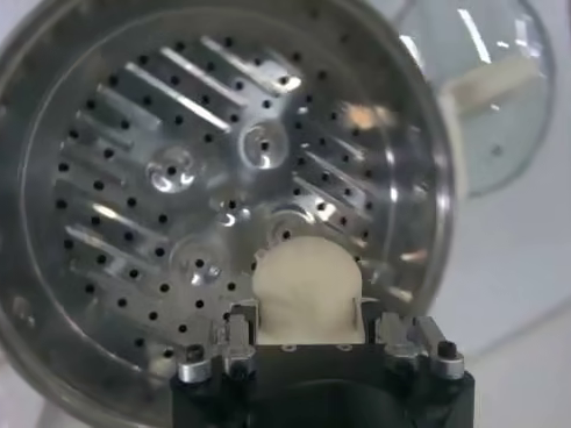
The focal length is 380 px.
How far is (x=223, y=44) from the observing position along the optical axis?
0.929 ft

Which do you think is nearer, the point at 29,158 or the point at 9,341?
the point at 9,341

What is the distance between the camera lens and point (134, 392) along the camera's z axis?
0.254m

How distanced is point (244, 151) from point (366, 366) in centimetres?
19.4

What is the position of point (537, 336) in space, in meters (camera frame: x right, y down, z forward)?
(0.390, 0.190, 0.579)

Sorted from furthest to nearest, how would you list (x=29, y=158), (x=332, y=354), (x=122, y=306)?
(x=122, y=306), (x=29, y=158), (x=332, y=354)

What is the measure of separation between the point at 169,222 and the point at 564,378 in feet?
1.794

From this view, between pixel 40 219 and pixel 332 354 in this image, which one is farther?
pixel 40 219

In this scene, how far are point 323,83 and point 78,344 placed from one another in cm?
26.2

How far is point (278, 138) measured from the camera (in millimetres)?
304

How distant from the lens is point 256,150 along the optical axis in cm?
29.9

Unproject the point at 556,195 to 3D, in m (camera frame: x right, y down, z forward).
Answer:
(0.421, -0.028, 0.585)

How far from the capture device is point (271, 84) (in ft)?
0.974

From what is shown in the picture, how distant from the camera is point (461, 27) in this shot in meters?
0.510

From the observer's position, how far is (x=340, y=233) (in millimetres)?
326

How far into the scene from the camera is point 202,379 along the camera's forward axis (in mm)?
140

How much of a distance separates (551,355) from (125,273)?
0.586 metres

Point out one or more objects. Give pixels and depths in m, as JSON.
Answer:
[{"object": "perforated steel tray", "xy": [149, 220], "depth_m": 0.281}]
